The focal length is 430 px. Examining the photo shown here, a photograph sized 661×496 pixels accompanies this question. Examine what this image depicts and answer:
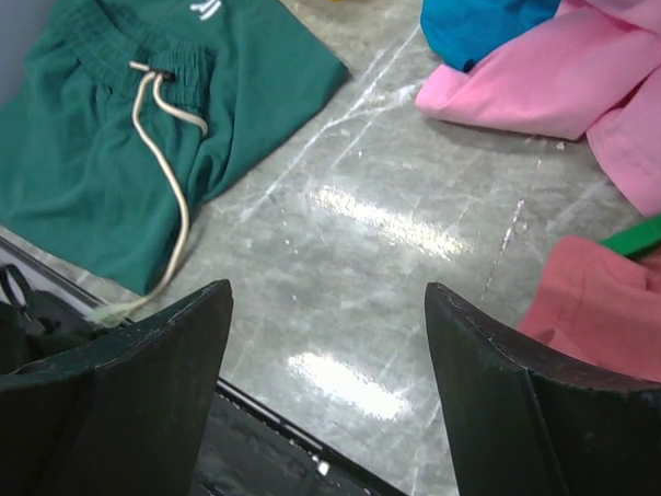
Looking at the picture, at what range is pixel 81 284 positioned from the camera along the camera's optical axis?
1.306ft

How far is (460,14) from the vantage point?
309 mm

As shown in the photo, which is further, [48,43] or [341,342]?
[48,43]

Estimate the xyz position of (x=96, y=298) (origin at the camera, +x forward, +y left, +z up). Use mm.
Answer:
(389, 209, -45)

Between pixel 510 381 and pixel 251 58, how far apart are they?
36.5 centimetres

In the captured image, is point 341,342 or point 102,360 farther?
point 341,342

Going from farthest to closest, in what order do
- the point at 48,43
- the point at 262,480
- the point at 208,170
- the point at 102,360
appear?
the point at 48,43, the point at 208,170, the point at 262,480, the point at 102,360

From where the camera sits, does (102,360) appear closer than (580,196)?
Yes

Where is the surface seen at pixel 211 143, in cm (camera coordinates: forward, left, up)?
(36.4, 10.0, 8.8)

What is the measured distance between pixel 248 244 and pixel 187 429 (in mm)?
249

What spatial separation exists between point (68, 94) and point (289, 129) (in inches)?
8.66

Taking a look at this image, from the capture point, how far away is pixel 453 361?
0.367 feet

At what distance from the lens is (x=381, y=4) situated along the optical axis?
35.9 cm

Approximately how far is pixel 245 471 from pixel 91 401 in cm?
28.1

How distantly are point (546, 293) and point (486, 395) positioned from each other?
0.487 ft

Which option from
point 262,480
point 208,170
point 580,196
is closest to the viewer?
point 580,196

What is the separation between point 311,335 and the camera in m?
0.320

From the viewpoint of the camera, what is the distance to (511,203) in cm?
29.3

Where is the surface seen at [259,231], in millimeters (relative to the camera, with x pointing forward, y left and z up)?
(352, 57, 13)

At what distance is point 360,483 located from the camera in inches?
11.33

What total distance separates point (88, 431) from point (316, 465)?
0.262 meters

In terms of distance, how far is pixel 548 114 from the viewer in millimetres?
261

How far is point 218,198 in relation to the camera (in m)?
0.371
